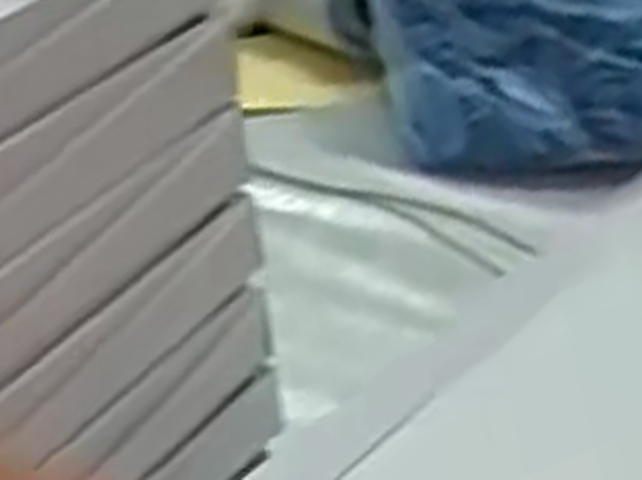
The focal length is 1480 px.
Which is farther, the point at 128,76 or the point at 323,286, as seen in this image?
the point at 323,286

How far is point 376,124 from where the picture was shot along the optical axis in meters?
0.90

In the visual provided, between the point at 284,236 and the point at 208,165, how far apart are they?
30.6 centimetres

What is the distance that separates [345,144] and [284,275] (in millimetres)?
131

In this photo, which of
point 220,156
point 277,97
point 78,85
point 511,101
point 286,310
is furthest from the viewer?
point 277,97

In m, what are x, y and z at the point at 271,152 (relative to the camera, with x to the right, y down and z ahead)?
(-0.028, -0.050, 0.853)

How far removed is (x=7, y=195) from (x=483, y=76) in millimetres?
493

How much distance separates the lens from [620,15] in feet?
2.83

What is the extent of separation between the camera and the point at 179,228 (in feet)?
1.61

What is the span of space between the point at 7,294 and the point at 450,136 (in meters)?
0.47

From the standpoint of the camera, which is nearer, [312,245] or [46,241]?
[46,241]

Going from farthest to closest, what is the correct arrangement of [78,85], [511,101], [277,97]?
[277,97] → [511,101] → [78,85]

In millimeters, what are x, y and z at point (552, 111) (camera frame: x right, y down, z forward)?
(131, -72, 837)

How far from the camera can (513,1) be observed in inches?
34.73

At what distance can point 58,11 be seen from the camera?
40.7cm

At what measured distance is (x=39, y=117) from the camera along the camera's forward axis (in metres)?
0.41

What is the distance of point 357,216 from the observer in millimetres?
831

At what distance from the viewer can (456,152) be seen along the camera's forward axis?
2.800ft

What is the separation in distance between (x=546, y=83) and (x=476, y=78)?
0.135ft

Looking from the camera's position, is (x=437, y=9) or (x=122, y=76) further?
(x=437, y=9)

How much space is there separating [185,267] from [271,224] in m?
0.31

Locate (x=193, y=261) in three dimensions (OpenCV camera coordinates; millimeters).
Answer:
(-43, 7, 499)

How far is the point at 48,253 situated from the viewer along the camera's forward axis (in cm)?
43.1
